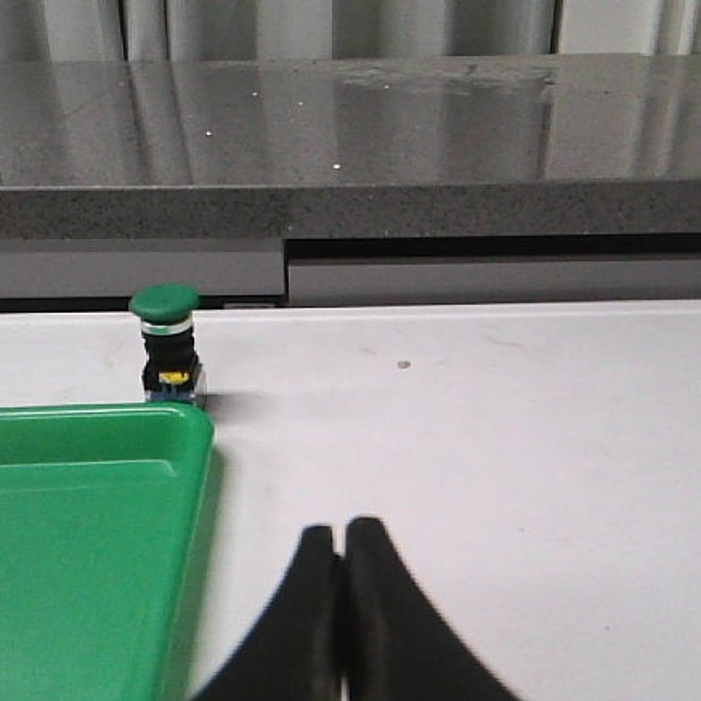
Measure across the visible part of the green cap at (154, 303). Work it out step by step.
True size ~ 3.6 cm
Edges: (130, 303), (198, 303)
Size in the image = 198 - 130 = 68 px
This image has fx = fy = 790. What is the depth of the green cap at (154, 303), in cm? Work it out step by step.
Distance = focal length * true size / size in the image = 790 * 3.6 / 68 = 41.8 cm
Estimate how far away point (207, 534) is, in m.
0.38
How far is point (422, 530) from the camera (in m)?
0.38
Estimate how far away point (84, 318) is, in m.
0.59
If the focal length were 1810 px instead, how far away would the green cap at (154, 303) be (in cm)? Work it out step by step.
Distance = focal length * true size / size in the image = 1810 * 3.6 / 68 = 95.8 cm
